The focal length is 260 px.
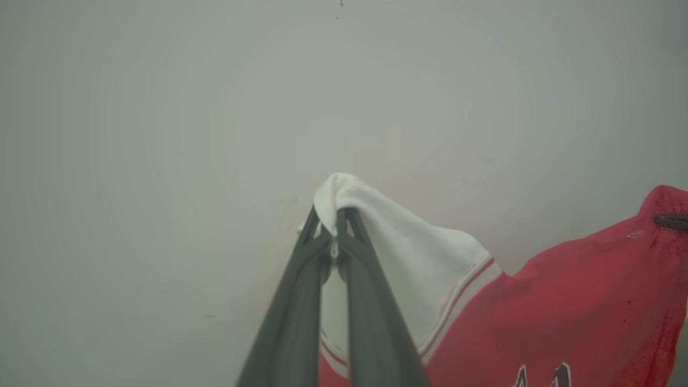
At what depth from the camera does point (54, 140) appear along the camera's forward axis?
232 millimetres

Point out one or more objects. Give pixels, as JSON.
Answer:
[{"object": "garment", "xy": [580, 290]}, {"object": "white sleeve", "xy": [409, 252]}]

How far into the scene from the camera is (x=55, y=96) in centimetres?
23.4
